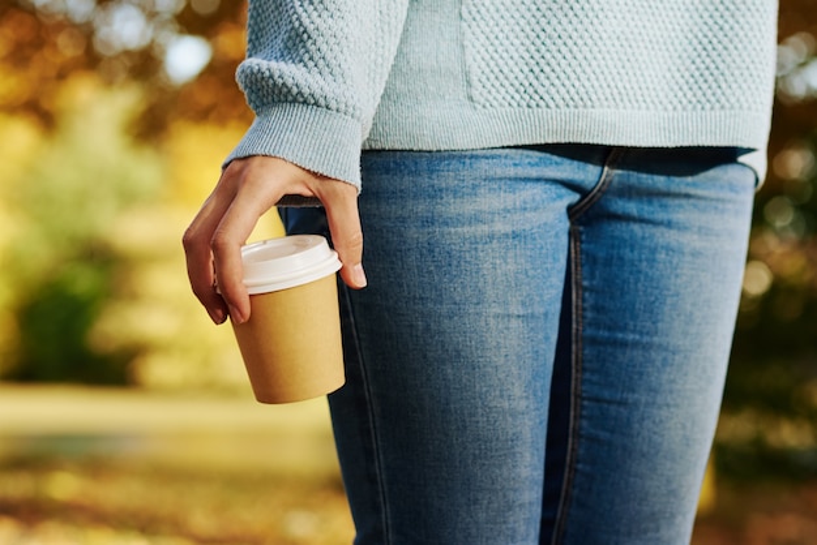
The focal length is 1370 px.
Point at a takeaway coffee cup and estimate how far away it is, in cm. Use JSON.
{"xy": [291, 320], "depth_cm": 86.6}
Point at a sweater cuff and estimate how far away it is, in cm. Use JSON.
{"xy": [306, 140], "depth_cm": 83.2}
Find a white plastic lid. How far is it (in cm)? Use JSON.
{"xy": [287, 262], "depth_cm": 84.9}
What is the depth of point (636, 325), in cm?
96.1
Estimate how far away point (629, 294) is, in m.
0.957
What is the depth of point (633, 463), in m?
0.975
